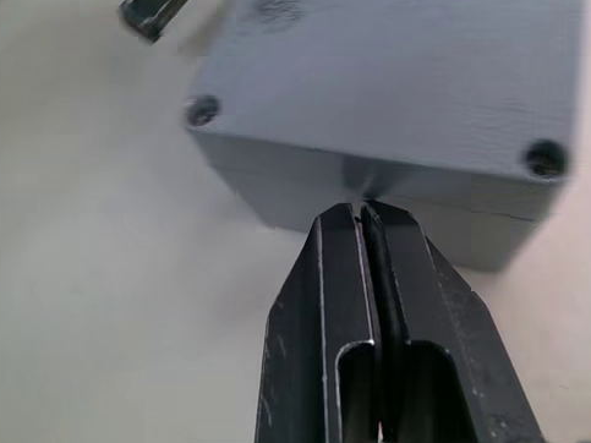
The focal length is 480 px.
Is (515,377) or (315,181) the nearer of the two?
(515,377)

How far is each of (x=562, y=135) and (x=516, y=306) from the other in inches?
2.15

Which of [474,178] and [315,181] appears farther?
[315,181]

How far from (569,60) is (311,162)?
0.050 metres

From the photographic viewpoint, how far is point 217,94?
9.7 cm

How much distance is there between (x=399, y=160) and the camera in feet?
0.266

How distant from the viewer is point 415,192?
0.091 m

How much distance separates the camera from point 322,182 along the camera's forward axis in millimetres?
101

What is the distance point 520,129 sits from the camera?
7.8 centimetres

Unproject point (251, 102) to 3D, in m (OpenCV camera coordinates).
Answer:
(-0.009, -0.023, 0.094)

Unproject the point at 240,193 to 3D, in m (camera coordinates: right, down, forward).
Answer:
(-0.014, -0.007, 0.122)

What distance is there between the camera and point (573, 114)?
0.252ft

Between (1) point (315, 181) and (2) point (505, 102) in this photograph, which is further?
(1) point (315, 181)

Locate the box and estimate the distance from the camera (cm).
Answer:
[388,195], 9.6 cm

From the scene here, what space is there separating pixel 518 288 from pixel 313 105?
0.070m

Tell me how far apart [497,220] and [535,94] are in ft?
0.081

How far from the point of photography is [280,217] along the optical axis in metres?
0.128

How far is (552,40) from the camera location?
83mm
